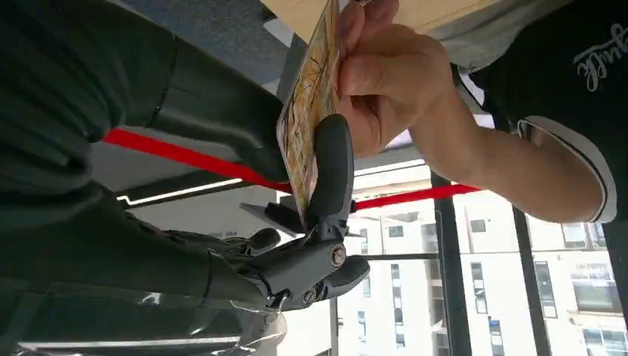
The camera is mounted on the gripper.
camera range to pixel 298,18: 1.7 feet.
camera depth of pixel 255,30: 5.5 feet.
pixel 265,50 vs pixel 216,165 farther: Pixel 265,50.
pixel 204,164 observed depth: 3.3 feet.
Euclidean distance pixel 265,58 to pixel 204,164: 3.7 feet.
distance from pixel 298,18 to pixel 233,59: 5.1 feet.
